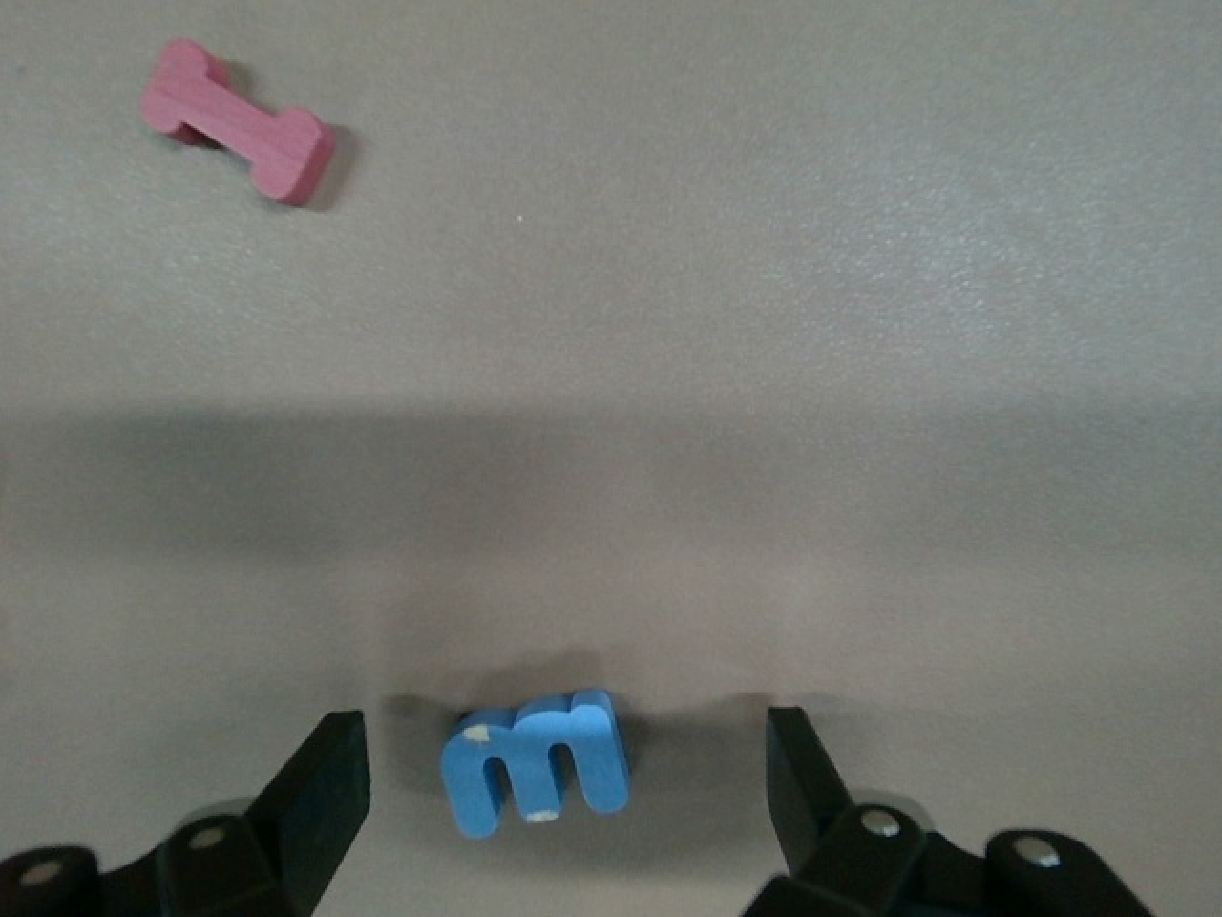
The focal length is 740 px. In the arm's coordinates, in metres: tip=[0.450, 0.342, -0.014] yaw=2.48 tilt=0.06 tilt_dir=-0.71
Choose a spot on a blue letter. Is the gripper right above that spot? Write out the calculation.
Blue letter: pixel (537, 757)
Where the gripper would land: (566, 730)
Offset right in the picture ~ -0.003 m
Offset up in the picture ~ 0.003 m
Picture right, in the arm's axes = (cos(yaw), sin(yaw)) = (cos(2.48), sin(2.48)) = (-0.789, 0.614)
Picture up, in the arm's axes = (-sin(yaw), cos(yaw)) = (-0.614, -0.789)
Move = offset right * picture right + offset up * picture up = -0.003 * (-0.789, 0.614) + 0.003 * (-0.614, -0.789) = (0.001, -0.004) m
Goal = tip + move = (0.450, 0.342) + (0.001, -0.004) = (0.451, 0.338) m
Length of the move = sqrt(0.001**2 + (-0.004)**2) = 0.004 m
Lined up (within 0.02 m)? 0.004 < 0.02, so yes
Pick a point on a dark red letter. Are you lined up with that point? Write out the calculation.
Dark red letter: pixel (237, 121)
Where the gripper would land: (566, 730)
Offset right in the picture ~ -0.056 m
Offset up in the picture ~ 0.125 m
Picture right, in the arm's axes = (cos(yaw), sin(yaw)) = (cos(2.48), sin(2.48)) = (-0.789, 0.614)
Picture up, in the arm's axes = (-sin(yaw), cos(yaw)) = (-0.614, -0.789)
Move = offset right * picture right + offset up * picture up = -0.056 * (-0.789, 0.614) + 0.125 * (-0.614, -0.789) = (-0.033, -0.133) m
Goal = tip + move = (0.450, 0.342) + (-0.033, -0.133) = (0.417, 0.209) m
Length of the move = sqrt((-0.033)**2 + (-0.133)**2) = 0.137 m
Lined up (within 0.02 m)? 0.137 >= 0.02, so no
